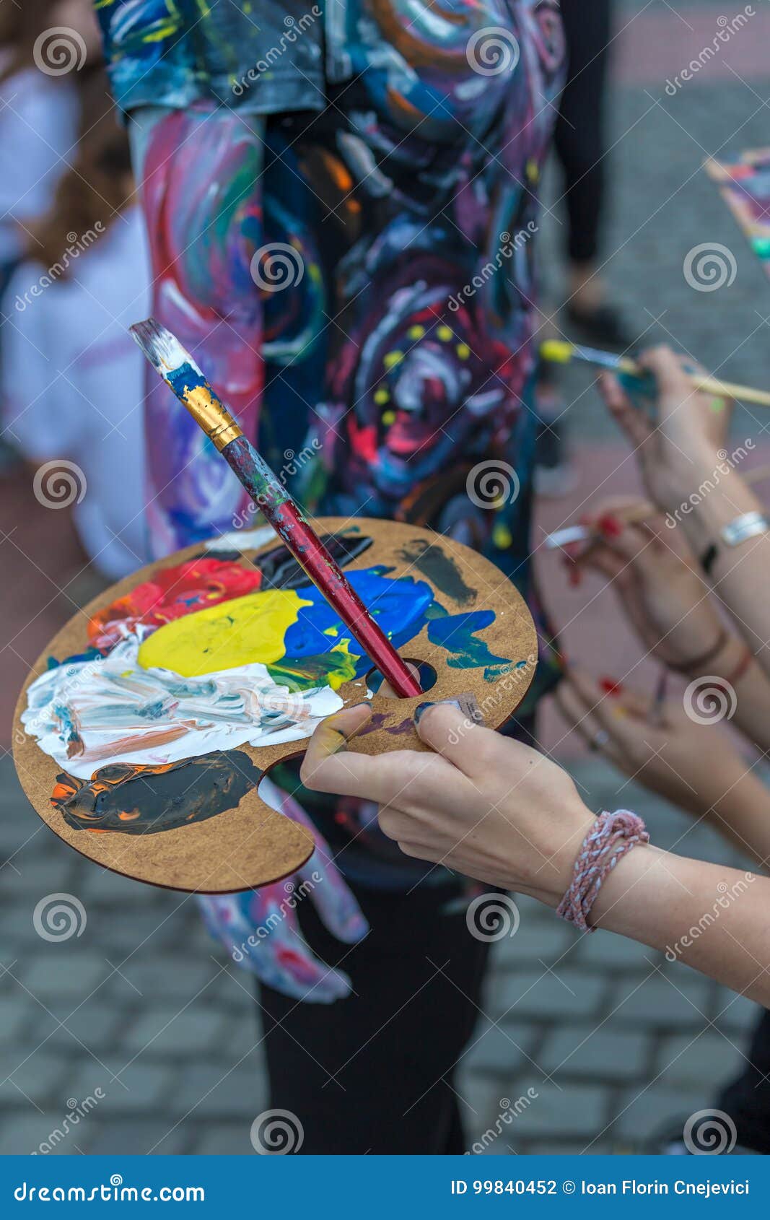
How long is the braided pink bracelet at x=600, y=863 in reality?
a: 61 mm
b: 29 mm
a
Let's figure out how wide the braided pink bracelet at x=600, y=863 is.
18 mm.
